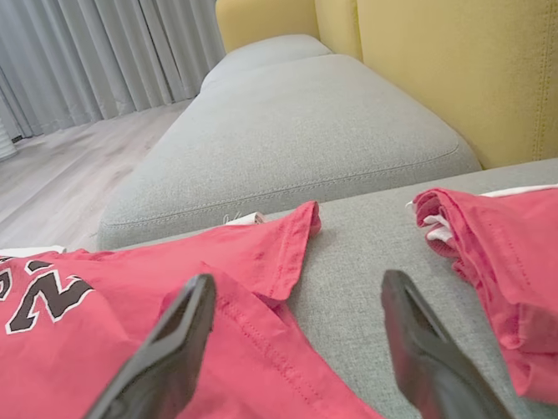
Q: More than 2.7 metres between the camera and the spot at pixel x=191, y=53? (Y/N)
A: Y
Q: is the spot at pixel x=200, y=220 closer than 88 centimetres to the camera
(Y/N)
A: Y
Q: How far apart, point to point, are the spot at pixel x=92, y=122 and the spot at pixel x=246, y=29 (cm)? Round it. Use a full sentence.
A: Measured point to point, the spot at pixel x=92, y=122 and the spot at pixel x=246, y=29 are 175 centimetres apart.
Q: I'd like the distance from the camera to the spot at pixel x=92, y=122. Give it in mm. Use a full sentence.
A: The camera is separated from the spot at pixel x=92, y=122 by 3628 millimetres.
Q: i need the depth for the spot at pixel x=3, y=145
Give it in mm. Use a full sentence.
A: The camera sees the spot at pixel x=3, y=145 at a depth of 2998 millimetres.
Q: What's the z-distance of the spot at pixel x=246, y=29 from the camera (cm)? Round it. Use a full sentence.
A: From the lens, the spot at pixel x=246, y=29 is about 263 centimetres away.
